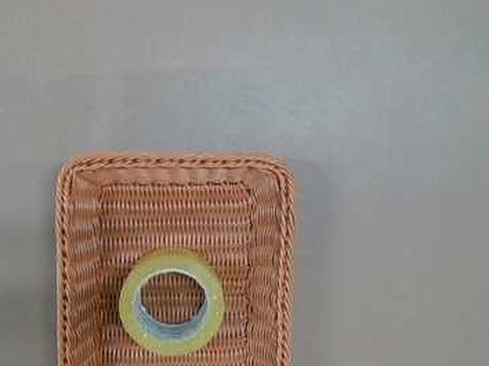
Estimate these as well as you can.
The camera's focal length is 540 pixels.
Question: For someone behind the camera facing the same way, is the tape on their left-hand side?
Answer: yes

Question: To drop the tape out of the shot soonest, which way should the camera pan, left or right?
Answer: right

